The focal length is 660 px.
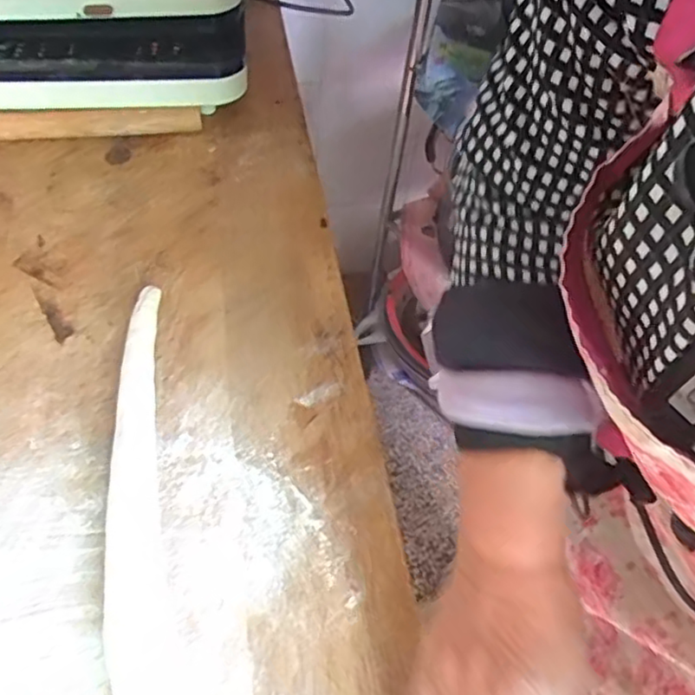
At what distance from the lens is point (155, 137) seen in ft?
2.20

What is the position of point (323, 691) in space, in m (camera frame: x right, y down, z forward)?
(-0.014, 0.191, 0.391)

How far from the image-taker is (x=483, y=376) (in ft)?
1.19

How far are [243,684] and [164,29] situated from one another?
58.1 cm

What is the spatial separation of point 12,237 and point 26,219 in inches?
0.96

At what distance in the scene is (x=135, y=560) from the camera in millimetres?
420

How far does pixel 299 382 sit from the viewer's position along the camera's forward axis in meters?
0.50

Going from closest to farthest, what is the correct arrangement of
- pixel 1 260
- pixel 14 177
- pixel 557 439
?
pixel 557 439
pixel 1 260
pixel 14 177

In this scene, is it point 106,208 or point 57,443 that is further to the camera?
point 106,208

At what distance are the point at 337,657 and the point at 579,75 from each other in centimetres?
33.5

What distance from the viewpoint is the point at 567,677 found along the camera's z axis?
35.5 cm

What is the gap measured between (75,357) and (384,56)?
2.956 feet

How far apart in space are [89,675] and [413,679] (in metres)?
0.18

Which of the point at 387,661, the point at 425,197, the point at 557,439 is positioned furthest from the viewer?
the point at 425,197

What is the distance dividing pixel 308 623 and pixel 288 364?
18.3 cm

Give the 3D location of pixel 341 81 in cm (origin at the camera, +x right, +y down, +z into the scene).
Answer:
(-1.2, -49.7, 119.2)

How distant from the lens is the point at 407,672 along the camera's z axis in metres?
0.40

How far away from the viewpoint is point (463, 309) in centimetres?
37.0

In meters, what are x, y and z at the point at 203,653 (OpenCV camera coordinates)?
(-0.084, 0.175, 0.397)

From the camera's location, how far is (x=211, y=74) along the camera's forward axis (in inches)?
24.98

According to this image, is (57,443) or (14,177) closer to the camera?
(57,443)

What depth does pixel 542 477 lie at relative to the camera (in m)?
0.37

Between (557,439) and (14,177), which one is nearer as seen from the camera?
(557,439)
